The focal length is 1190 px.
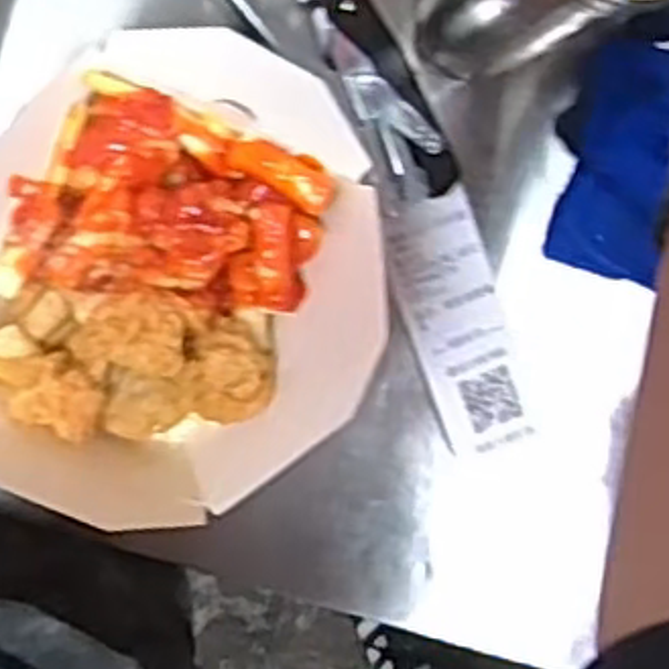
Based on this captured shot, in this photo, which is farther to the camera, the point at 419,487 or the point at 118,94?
the point at 419,487

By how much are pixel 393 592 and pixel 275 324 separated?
0.527 ft

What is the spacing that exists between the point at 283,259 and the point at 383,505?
155mm

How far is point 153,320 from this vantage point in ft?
1.776

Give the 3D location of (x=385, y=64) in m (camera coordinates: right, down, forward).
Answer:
(0.028, -0.145, 0.633)

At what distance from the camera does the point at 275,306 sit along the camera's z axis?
57.7 centimetres

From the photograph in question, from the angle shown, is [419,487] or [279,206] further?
[419,487]

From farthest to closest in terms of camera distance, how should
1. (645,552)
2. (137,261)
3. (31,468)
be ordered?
(137,261)
(31,468)
(645,552)

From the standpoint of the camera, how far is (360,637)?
57.29 inches

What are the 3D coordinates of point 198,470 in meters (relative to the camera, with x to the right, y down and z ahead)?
(-0.067, 0.066, 0.591)

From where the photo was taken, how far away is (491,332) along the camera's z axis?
657 mm

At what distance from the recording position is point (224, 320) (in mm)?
576

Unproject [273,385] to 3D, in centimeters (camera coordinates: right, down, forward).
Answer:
(-2.9, 2.3, 56.3)

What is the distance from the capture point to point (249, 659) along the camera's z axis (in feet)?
4.707

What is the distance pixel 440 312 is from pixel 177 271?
0.164 meters

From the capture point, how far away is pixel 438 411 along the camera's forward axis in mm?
646

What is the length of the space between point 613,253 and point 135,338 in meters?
0.270

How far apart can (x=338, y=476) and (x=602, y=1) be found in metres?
0.287

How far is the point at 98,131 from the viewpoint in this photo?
55.5 cm

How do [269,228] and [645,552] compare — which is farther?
[269,228]

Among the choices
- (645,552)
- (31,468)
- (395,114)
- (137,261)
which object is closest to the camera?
(645,552)

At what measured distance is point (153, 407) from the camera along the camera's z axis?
576 millimetres

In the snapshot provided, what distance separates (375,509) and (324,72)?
9.19 inches
